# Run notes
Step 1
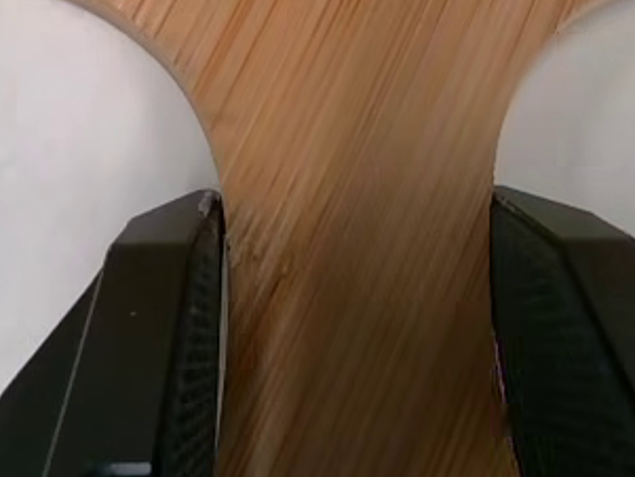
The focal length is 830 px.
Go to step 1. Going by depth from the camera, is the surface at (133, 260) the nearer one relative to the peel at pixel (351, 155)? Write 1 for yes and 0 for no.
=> 1
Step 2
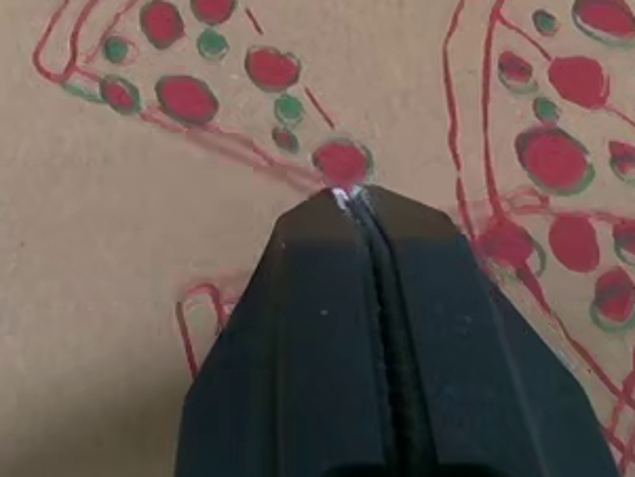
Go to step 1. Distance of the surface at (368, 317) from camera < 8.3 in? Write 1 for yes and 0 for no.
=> 1
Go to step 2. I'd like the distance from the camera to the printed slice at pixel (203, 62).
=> 4.3 in.
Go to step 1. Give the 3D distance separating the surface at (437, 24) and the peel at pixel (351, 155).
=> Roughly 0.8 in in a straight line.
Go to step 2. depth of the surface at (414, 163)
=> It's about 4.4 in away.
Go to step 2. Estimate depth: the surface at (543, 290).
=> 4.3 in or so.
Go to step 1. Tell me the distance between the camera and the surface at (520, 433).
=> Around 3.3 in.
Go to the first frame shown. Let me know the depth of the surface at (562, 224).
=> I'd estimate 3.2 in.
